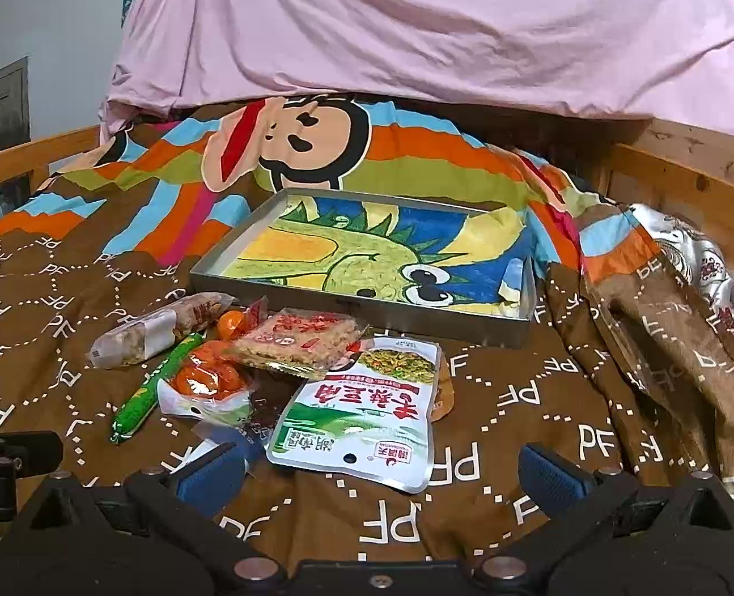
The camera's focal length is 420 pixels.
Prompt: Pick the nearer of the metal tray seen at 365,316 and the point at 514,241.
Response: The metal tray seen at 365,316 is closest.

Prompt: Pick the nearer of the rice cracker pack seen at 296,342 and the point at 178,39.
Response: The rice cracker pack seen at 296,342 is closest.

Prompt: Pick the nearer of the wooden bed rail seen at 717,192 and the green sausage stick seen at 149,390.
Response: The green sausage stick is closest.

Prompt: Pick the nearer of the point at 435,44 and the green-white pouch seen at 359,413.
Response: The green-white pouch seen at 359,413 is closest.

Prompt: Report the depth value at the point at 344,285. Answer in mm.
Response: Somewhere near 467 millimeters.

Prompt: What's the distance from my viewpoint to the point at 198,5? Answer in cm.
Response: It's about 83.3 centimeters away.

